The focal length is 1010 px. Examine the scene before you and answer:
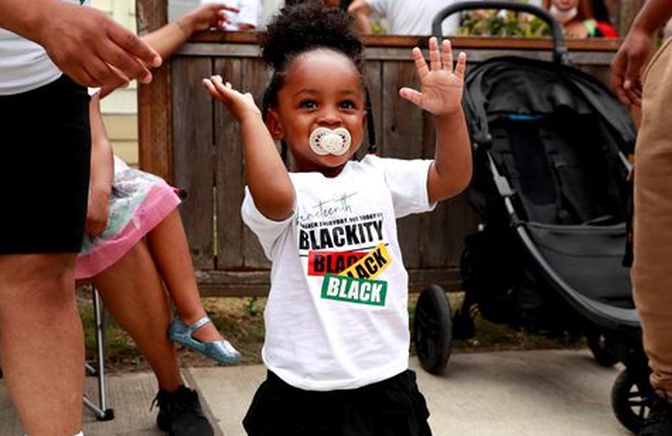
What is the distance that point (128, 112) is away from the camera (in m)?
7.55

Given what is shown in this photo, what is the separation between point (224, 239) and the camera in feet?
13.9

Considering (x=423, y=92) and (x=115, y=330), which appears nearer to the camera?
(x=423, y=92)

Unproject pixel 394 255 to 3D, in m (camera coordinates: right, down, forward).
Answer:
(0.11, 0.07, 1.96)

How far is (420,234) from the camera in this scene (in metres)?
4.42

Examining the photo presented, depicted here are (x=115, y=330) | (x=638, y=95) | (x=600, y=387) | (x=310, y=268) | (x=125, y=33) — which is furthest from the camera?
(x=115, y=330)

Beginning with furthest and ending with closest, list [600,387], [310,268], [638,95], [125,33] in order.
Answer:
[600,387]
[638,95]
[310,268]
[125,33]

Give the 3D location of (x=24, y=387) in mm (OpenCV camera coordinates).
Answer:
(-662, 359, 2113)

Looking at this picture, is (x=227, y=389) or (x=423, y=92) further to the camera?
(x=227, y=389)

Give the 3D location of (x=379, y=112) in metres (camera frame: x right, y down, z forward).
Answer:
(0.19, -0.45, 4.32)

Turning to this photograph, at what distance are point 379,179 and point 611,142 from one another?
220 cm

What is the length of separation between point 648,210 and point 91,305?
2.90 meters

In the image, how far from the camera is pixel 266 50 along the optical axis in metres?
2.05

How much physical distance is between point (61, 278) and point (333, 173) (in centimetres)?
67

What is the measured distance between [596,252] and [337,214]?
6.01ft

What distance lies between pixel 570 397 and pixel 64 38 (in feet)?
8.21

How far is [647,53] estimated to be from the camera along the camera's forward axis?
2996 millimetres

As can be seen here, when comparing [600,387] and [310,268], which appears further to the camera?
[600,387]

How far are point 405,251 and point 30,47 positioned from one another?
2.60m

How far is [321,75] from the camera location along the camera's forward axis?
6.31ft

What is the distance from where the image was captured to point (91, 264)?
288 centimetres

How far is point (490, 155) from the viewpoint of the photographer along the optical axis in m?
3.70

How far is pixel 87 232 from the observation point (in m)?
2.86
